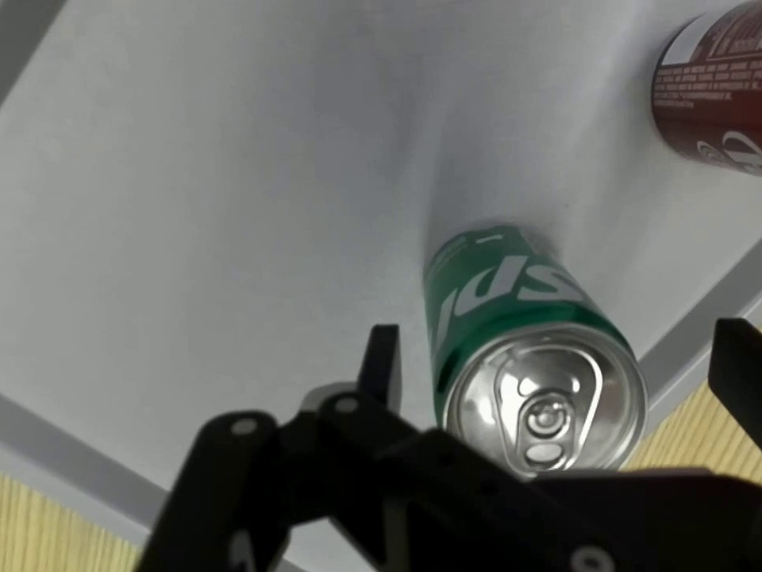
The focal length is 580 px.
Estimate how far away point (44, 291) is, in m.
0.238
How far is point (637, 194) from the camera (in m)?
0.239
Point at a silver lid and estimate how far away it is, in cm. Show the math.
Position in the image: (546, 406)
Edges: (445, 410), (643, 389)
Span in the image = sqrt((643 - 445)^2 + (410 - 389)^2) = 199 px
Real span ≈ 5.1 cm
Depth = focal length * real span / span in the image = 580 * 5.1 / 199 = 14.9 cm
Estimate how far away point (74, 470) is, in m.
0.252
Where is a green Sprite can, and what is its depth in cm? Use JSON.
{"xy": [535, 370], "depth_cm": 14.7}
